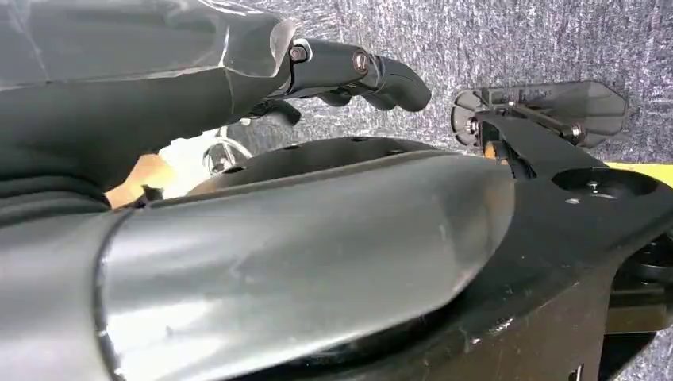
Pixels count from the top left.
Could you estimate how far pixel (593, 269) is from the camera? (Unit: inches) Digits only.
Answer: 5.2
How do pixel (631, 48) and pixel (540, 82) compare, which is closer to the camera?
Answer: pixel (631, 48)
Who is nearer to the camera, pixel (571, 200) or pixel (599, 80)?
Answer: pixel (571, 200)
